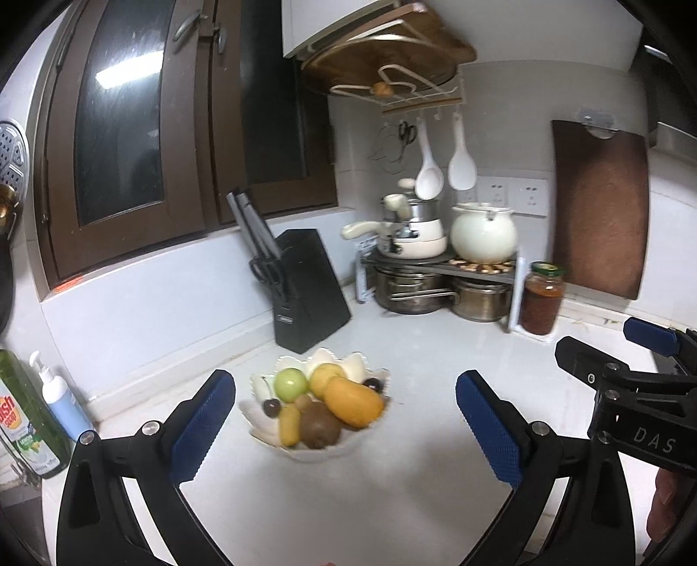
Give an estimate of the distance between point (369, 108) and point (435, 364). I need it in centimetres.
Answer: Around 68.8 cm, point to point.
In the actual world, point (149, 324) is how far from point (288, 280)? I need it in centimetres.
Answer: approx 27.7 cm
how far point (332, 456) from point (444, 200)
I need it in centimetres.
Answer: ~67.3 cm
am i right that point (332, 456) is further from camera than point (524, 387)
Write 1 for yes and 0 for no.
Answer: 0
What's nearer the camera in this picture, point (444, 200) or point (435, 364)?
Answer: Point (435, 364) is nearer.
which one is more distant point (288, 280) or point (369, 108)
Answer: Point (369, 108) sits farther back.
